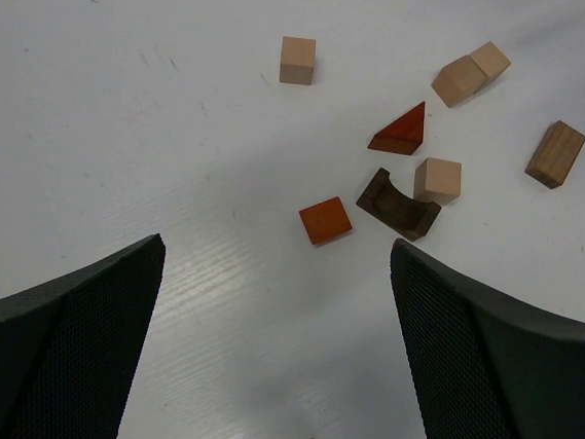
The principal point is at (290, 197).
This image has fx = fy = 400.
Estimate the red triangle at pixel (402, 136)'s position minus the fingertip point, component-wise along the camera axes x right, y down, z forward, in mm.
(101, -70, 192)
